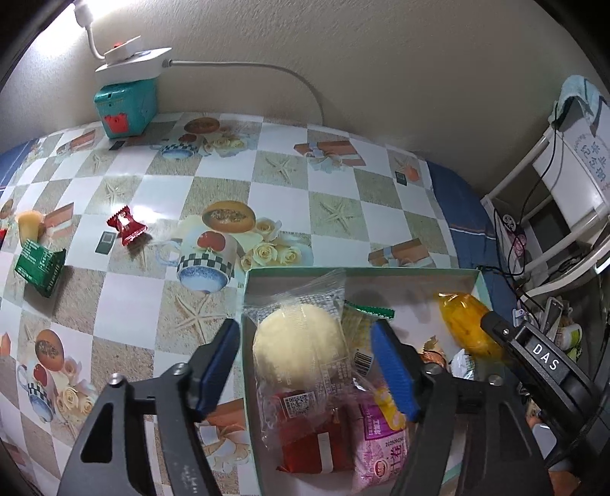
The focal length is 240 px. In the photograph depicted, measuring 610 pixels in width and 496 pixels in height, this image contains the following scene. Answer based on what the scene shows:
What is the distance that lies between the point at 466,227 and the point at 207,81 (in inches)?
18.67

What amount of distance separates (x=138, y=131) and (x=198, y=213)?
196 mm

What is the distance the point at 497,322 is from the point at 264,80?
0.397 metres

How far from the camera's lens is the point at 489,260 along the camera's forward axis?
31.6 cm

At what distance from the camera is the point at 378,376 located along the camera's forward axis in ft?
0.546

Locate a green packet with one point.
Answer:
(40, 266)

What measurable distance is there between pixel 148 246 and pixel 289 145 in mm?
218

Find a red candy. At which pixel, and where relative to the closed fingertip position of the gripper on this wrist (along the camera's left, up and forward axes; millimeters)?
(127,224), offset (164, 69, 40)

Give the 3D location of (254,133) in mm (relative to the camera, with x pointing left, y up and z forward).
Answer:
(68, 177, 284)

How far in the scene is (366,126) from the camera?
0.338m

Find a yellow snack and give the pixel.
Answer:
(31, 223)

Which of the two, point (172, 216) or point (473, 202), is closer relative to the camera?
point (172, 216)

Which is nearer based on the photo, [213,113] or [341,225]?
[341,225]

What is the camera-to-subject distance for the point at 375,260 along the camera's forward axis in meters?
0.242

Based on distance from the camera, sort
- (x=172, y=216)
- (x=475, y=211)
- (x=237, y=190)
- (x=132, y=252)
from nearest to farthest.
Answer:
(x=132, y=252) < (x=172, y=216) < (x=237, y=190) < (x=475, y=211)

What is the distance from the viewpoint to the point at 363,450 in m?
0.126

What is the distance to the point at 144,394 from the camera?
5.9cm

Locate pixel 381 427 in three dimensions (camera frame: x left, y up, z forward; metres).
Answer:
(-0.056, -0.118, 0.130)

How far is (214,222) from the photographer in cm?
21.3

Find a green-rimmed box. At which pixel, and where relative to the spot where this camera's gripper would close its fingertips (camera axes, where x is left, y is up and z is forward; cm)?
(362,271), offset (-5.2, 2.6, 7.1)

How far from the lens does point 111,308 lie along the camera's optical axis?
0.150 m
